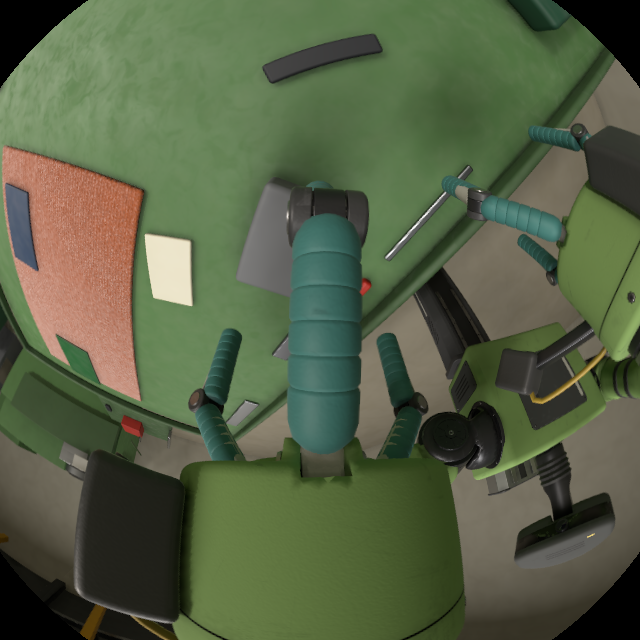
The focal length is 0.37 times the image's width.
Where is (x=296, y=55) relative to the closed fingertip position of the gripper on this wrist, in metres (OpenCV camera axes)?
(-0.022, -0.282, 0.014)

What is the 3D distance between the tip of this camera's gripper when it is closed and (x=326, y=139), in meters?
0.233

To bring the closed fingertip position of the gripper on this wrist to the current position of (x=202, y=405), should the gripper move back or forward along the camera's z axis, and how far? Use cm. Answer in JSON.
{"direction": "back", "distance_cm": 2.6}

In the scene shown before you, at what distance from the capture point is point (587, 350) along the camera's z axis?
61.39 inches

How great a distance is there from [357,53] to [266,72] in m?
0.105

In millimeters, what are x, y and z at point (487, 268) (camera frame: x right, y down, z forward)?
(1172, -360, 1356)

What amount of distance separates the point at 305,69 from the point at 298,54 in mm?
23

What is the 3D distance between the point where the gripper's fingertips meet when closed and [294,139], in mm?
233

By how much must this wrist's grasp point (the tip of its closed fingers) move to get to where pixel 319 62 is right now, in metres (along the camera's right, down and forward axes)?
(0.004, -0.275, 0.022)

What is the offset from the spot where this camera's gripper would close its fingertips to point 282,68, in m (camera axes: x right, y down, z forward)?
(-0.037, -0.269, 0.026)

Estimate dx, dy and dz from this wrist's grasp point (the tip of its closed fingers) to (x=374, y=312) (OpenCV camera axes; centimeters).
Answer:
(10.2, -0.3, 28.7)

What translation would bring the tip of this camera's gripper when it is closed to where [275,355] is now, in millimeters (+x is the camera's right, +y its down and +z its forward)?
(-92, 88, 377)

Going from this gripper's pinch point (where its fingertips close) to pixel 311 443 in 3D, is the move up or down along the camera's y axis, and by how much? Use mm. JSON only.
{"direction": "down", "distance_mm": 32}

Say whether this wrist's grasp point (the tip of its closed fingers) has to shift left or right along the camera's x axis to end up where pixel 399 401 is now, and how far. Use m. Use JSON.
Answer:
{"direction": "right", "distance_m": 0.047}

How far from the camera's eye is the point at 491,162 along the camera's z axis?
23.1cm

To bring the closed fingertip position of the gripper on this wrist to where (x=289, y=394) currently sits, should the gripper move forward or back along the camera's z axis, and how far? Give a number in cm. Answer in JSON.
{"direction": "back", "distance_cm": 8.9}

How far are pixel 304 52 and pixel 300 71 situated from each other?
27 mm

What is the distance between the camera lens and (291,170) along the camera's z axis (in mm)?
260

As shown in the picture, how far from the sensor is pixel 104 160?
0.195 m

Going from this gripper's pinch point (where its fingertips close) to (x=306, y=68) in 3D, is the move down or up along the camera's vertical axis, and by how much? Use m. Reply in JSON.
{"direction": "up", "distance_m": 0.270}
